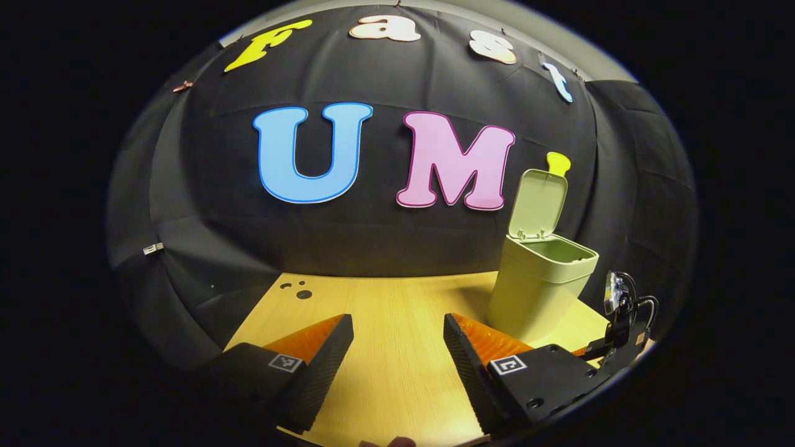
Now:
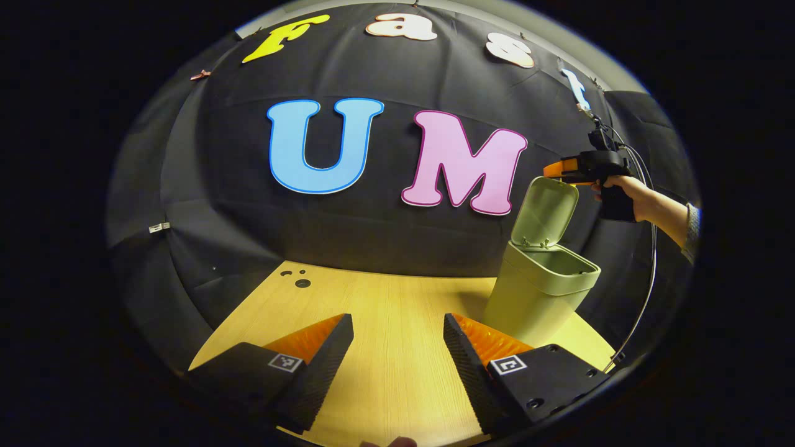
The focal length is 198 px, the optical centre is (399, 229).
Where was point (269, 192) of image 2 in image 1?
[261, 205]
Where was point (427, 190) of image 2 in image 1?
[421, 191]
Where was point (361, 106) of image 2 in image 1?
[350, 111]
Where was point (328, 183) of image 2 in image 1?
[321, 191]
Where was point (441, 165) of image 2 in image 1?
[433, 165]
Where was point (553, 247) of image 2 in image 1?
[549, 237]
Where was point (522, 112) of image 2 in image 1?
[507, 108]
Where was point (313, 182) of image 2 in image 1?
[306, 191]
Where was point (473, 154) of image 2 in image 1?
[464, 152]
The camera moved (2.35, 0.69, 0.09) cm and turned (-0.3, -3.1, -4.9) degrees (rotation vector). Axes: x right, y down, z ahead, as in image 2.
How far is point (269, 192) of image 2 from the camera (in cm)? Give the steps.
Same point in image 1: (261, 205)
Lens distortion: too large to triangulate
Depth ≈ 50.4 cm
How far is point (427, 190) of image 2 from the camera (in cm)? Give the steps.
Same point in image 1: (421, 191)
Lens distortion: small
Without the rotation = (421, 191) rotated by (0.3, 3.1, 4.9) degrees = (435, 192)
Parallax in x = 435 - 427 = 8 px, too small to triangulate
Depth ≈ 54.1 cm
